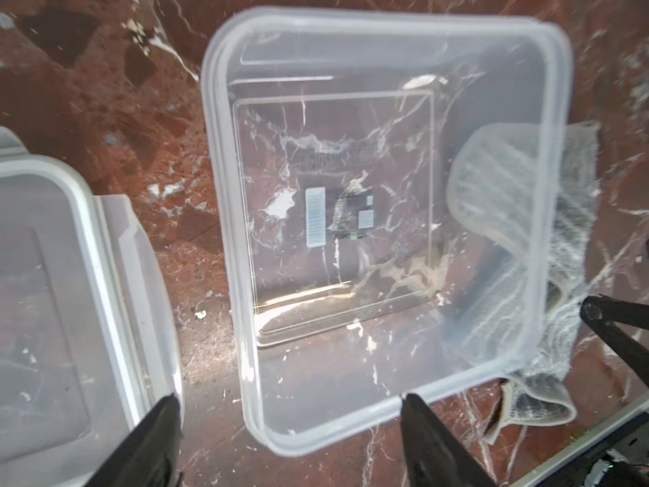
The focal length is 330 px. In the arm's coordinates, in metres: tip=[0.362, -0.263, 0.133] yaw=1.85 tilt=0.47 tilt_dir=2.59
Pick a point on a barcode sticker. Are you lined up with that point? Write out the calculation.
Barcode sticker: pixel (316, 231)
Where the gripper would land: (226, 287)
Gap right in the picture ≈ 0.057 m
Gap up in the picture ≈ 0.028 m
Picture right, in the arm's axes = (cos(yaw), sin(yaw)) = (cos(1.85), sin(1.85)) = (-0.276, 0.961)
Picture up, in the arm's axes = (-sin(yaw), cos(yaw)) = (-0.961, -0.276)
Move = gap right · picture right + gap up · picture up = 0.057 · (-0.276, 0.961) + 0.028 · (-0.961, -0.276) = (-0.043, 0.047) m
Target = tip + move = (0.362, -0.263) + (-0.043, 0.047) = (0.319, -0.216) m
Distance to move = √((-0.043)² + 0.047²) = 0.064 m
Lined up (within 0.02 m)? 0.064 ≥ 0.02, so no
